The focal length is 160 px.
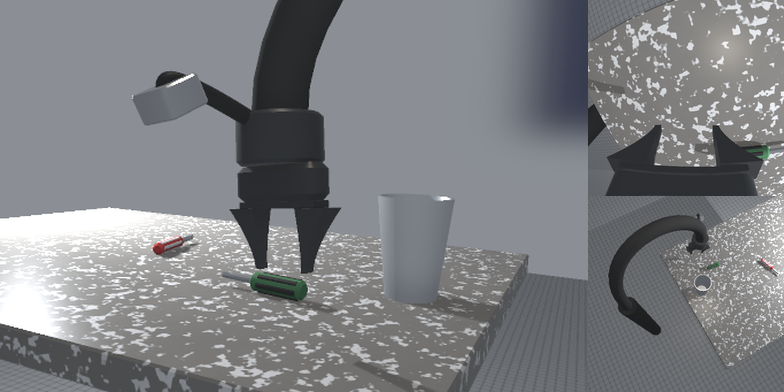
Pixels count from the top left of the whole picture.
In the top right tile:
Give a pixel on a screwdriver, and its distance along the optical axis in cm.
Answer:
[765,150], 18.6 cm

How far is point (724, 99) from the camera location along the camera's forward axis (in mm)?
183

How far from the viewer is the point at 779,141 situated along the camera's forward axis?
0.20 metres

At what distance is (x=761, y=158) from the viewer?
18.8 centimetres

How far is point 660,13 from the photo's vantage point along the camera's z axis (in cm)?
15.3

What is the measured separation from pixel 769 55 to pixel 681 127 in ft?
0.46

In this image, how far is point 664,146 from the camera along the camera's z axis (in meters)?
0.23

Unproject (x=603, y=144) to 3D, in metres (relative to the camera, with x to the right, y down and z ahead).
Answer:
(-0.870, 0.476, 1.505)

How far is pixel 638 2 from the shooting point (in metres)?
0.87

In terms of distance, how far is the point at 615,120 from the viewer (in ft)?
0.75

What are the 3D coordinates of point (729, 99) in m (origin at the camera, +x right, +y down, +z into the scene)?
(0.050, 0.002, 0.182)

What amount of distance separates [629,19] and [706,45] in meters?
0.09

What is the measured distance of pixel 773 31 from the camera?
140mm
